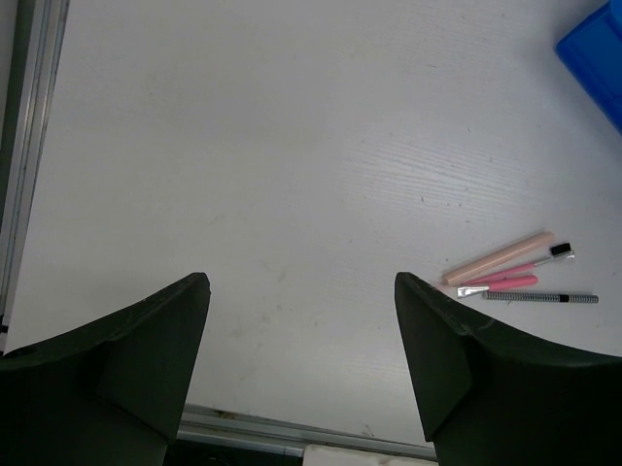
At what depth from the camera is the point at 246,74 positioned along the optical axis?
1.347 feet

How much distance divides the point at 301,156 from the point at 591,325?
0.383 m

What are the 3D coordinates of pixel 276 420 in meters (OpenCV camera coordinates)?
(-0.042, 0.204, 0.423)

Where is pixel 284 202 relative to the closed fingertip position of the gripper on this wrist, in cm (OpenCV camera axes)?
(-2.6, -5.6, 26.7)

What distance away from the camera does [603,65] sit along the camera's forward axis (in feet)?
1.275

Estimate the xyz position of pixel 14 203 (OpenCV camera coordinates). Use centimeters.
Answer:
(-32.7, -3.8, 41.1)

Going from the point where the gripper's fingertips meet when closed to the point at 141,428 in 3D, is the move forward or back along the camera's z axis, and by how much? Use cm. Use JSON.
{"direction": "back", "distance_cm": 5.7}

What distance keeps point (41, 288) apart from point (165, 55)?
11.29 inches

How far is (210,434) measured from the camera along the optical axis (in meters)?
0.421

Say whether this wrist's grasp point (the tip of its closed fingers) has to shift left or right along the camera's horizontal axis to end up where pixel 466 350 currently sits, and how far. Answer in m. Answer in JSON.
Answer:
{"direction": "right", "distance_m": 0.038}

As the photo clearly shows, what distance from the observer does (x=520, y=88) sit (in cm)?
42.1

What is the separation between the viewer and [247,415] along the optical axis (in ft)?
1.384

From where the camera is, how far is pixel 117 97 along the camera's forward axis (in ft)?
1.333

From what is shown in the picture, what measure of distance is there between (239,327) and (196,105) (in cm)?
24.7

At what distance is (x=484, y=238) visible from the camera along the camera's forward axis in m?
0.425

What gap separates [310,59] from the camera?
41.3 centimetres

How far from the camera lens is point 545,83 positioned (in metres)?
0.422

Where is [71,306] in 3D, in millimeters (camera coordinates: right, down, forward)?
(-264, 74, 411)

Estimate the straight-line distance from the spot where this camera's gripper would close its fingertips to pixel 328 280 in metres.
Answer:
0.274

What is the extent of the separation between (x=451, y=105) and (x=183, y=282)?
0.387 metres

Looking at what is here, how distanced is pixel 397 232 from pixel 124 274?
30.2 centimetres

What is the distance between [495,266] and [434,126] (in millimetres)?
170
